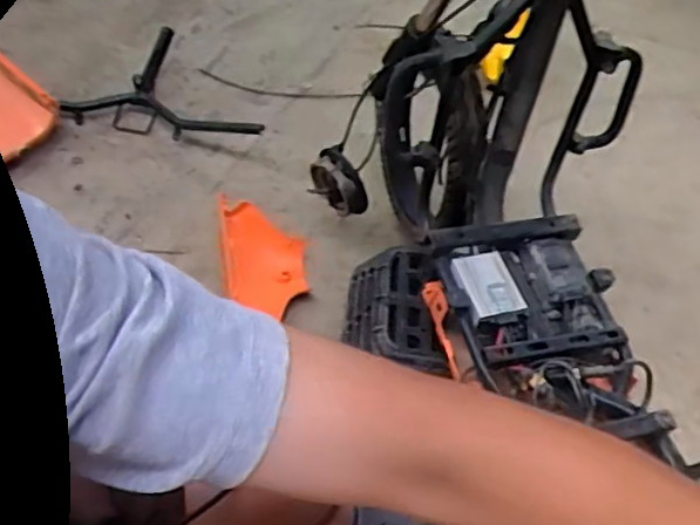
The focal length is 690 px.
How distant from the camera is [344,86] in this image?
1.401 m

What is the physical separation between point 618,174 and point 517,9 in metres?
0.792

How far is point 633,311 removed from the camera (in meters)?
1.229

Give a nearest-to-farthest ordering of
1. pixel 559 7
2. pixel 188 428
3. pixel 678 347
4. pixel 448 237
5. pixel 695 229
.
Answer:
pixel 188 428 → pixel 559 7 → pixel 448 237 → pixel 678 347 → pixel 695 229

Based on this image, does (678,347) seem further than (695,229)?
No

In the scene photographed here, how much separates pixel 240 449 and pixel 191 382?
3.2 cm

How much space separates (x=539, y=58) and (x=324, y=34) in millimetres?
824

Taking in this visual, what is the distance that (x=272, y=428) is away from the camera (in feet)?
0.863

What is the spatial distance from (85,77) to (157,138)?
0.274 metres

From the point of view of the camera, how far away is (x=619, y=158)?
4.904 feet

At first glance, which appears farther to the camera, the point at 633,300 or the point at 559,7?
the point at 633,300

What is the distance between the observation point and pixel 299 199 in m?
1.292

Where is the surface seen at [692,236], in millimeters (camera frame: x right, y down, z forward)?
(693, -53, 1389)

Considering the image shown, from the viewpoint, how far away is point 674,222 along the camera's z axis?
1416mm

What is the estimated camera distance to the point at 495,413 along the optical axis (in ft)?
0.948

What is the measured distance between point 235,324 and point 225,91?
3.979ft

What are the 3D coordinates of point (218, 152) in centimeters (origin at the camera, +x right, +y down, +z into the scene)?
(-25.1, -21.0, 131.1)

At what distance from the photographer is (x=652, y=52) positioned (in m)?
1.641

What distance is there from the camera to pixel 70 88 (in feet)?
4.796

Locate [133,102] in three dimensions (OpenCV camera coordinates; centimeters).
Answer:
(-41.9, -30.9, 132.4)

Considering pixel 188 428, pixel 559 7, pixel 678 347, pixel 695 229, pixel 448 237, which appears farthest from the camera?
pixel 695 229

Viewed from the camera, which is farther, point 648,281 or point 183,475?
point 648,281

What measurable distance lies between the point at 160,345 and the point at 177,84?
1.252 metres
